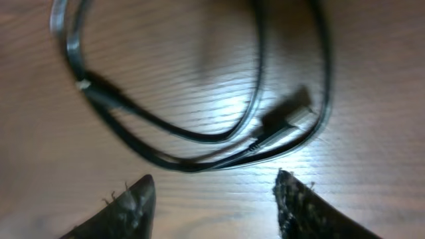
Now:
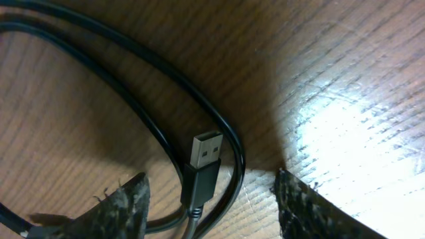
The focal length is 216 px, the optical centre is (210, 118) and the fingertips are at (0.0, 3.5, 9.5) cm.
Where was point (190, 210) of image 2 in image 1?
[257, 145]
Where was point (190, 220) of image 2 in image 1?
[245, 150]
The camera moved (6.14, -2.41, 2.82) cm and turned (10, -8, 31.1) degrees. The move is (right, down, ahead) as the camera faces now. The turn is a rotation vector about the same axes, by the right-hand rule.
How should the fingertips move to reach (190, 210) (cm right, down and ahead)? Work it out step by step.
In image 1: (257, 145)
Lens distortion: small
Corrected for the turn = (257, 145) rotated by (-10, 8, -31.1) degrees = (308, 146)
Shift in x = 308 − 190 = 118 px
Pixels from centre = 308 − 210 = 98 px
Depth = (focal length × move right − pixels from centre × move ahead) / shift = (216 × 6.14 − 98 × 2.82) / 118 = (1326.24 − 276.36) / 118 = 1049.88 / 118 = 8.9 cm
Right of the camera = (x − centre x) × depth / focal length = (190 − 210) × 8.9 / 216 = -0.8 cm
Down from the camera = (y − centre y) × depth / focal length = (210 − 118) × 8.9 / 216 = 3.8 cm
From the fingertips = (right, down, depth) − fingertips = (-0.8, 3.8, 8.9) − (0.0, 3.5, 9.5) = (-0.8, 0.3, -0.6) cm
Is that point where the fingertips would close? yes
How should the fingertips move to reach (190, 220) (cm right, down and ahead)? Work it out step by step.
In image 1: (245, 150)
Lens distortion: small
Corrected for the turn = (245, 150) rotated by (-10, 8, -31.1) degrees = (300, 157)
Shift in x = 300 − 190 = 110 px
Pixels from centre = 300 − 210 = 90 px
Depth = (focal length × move right − pixels from centre × move ahead) / shift = (216 × 6.14 − 90 × 2.82) / 110 = (1326.24 − 253.8) / 110 = 1072.44 / 110 = 9.7 cm
Right of the camera = (x − centre x) × depth / focal length = (190 − 210) × 9.7 / 216 = -0.9 cm
Down from the camera = (y − centre y) × depth / focal length = (220 − 118) × 9.7 / 216 = 4.6 cm
From the fingertips = (right, down, depth) − fingertips = (-0.9, 4.6, 9.7) − (0.0, 3.5, 9.5) = (-0.9, 1.1, 0.2) cm
Is that point where the fingertips would close? maybe
